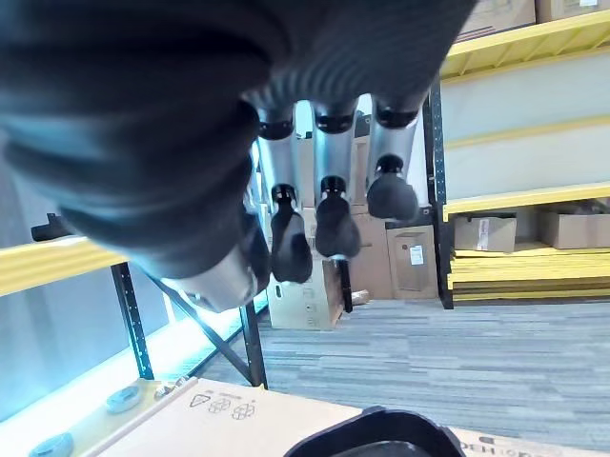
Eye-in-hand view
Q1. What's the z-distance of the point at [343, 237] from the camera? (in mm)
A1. 137 millimeters

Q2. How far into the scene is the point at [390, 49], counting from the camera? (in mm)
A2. 71 millimeters

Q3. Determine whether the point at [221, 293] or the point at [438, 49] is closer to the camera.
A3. the point at [438, 49]

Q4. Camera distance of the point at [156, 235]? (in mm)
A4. 67 millimeters

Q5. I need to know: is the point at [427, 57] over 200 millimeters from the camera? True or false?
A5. false

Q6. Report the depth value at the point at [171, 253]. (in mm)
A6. 73 millimeters

